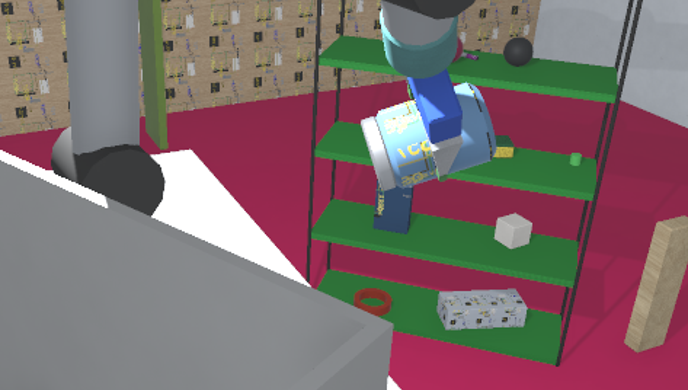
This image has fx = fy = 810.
### Given the jar seen at (410, 147) and the spot at pixel (201, 253), return the one closer to the camera.
the spot at pixel (201, 253)

### Along the viewing direction, how far away is the spot at pixel (192, 253)? I need it in m.
about 0.357m

### Estimate how far from the lens the spot at pixel (517, 333) is. I need it in m.
about 2.138m

### I need to know which of the spot at pixel (170, 205) and the spot at pixel (325, 277) is farther from the camera.
the spot at pixel (325, 277)

### Roughly how far is the jar seen at (410, 147) from the spot at pixel (230, 264) in the actual scene? I need it in m.
about 0.415m

### Tell me the distance from the camera to the spot at pixel (230, 264). I need it in m.
about 0.345m

### Does the spot at pixel (422, 309) sit beyond the 4m mark from the camera? Write 1 for yes and 0 for no.
0

